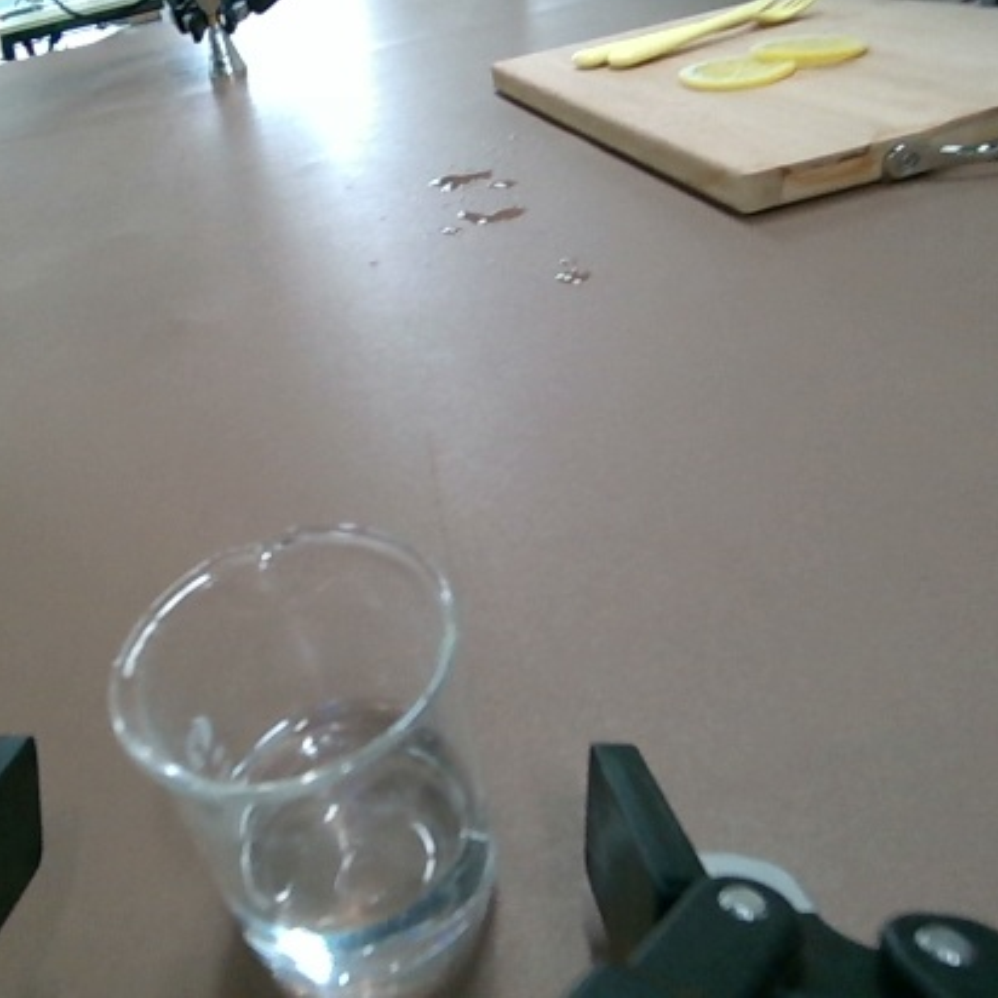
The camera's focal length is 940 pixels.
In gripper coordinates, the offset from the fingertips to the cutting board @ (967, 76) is 27.5 centimeters right, 18.4 centimeters up and 27.3 centimeters forward.
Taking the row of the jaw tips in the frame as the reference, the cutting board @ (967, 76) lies above it.
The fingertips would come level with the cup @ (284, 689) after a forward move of 3.7 centimeters.
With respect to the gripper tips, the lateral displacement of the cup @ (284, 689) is 1.0 centimeters left.
